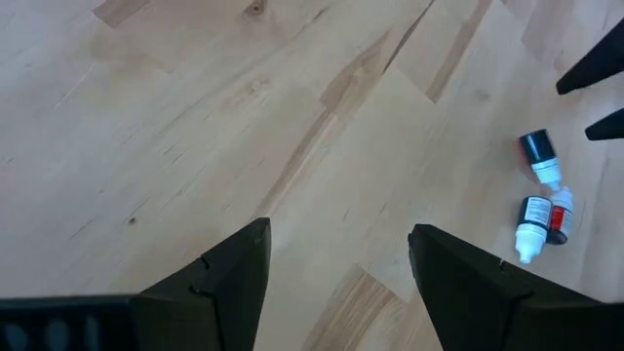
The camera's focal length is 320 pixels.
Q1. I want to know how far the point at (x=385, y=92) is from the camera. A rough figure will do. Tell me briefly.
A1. The depth is 21 centimeters.

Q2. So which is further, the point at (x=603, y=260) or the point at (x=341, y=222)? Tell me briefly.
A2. The farther one is the point at (x=603, y=260).

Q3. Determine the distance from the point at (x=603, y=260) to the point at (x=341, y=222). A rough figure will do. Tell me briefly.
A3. Somewhere around 24 centimeters.

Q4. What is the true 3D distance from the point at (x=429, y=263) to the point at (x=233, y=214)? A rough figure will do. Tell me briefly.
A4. Just about 9 centimeters.

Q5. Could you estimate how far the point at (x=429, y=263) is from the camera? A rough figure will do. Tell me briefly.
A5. The point at (x=429, y=263) sits about 9 centimeters away.

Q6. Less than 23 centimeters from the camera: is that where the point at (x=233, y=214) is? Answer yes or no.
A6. yes

